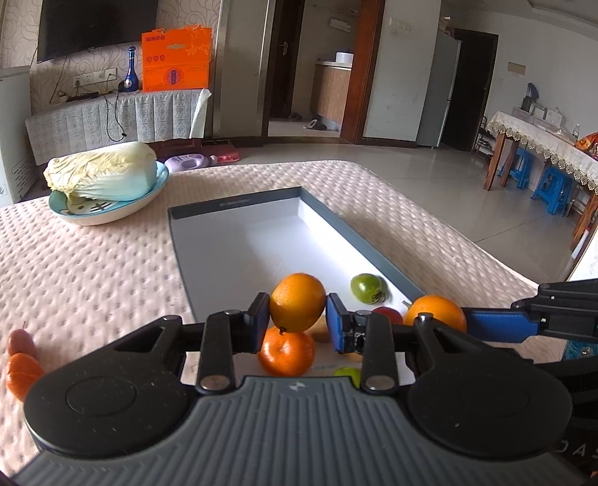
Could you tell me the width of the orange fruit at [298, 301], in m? 0.029 m
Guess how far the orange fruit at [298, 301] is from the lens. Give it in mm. 143 mm
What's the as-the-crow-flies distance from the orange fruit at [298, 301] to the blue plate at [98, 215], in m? 0.282 m
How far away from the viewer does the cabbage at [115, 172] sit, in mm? 311 mm
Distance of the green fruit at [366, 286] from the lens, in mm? 244 mm
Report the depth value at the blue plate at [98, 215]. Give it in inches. 10.8 in
